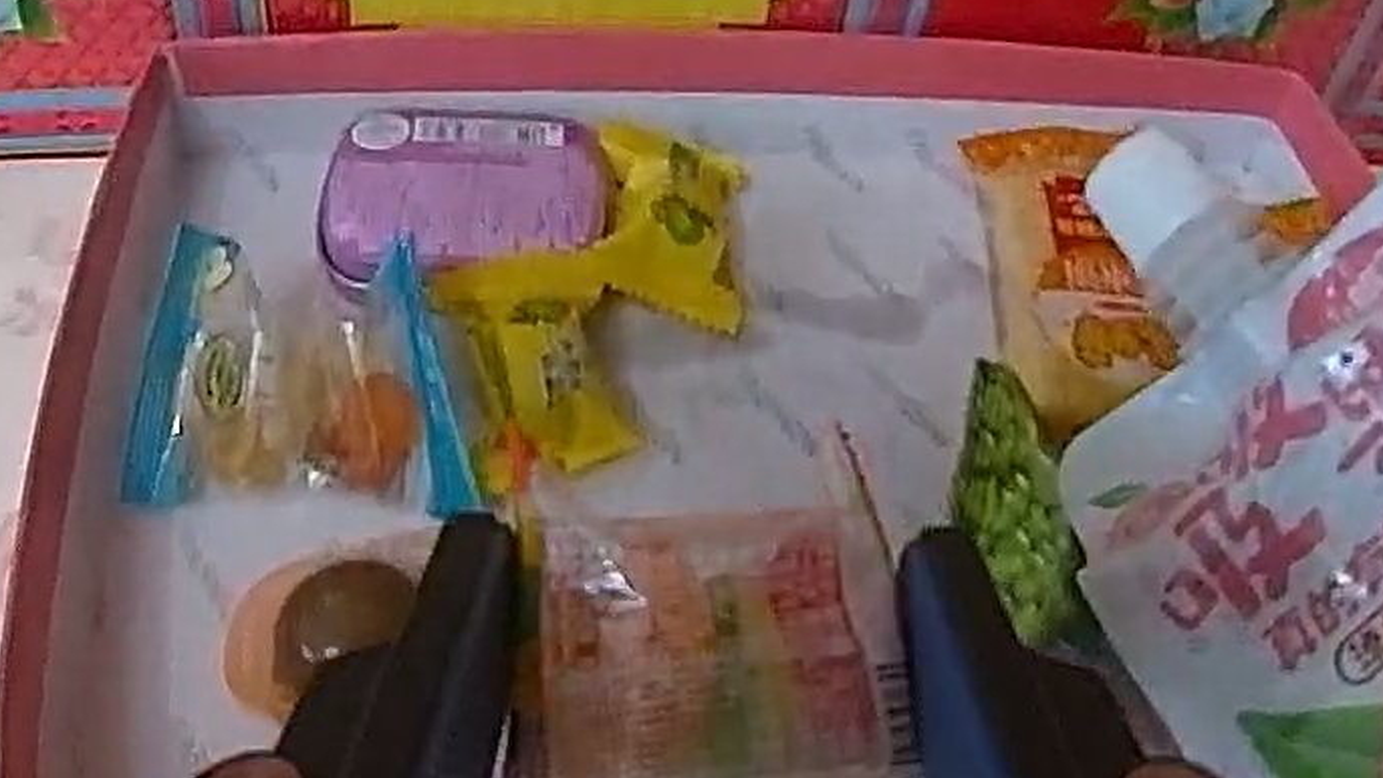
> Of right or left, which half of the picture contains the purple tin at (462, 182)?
left
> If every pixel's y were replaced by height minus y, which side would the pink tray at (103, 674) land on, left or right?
left
